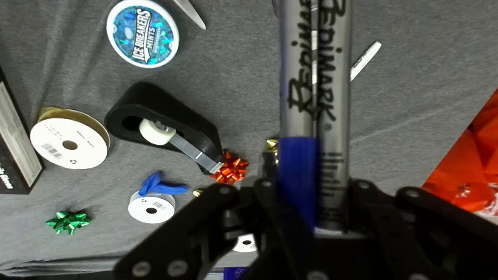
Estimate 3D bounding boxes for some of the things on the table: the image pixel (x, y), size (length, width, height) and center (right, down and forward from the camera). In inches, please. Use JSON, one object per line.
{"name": "black tape dispenser", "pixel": [145, 114], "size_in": [6.0, 2.2, 2.6], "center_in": [-4.1, -0.8, 15.3]}

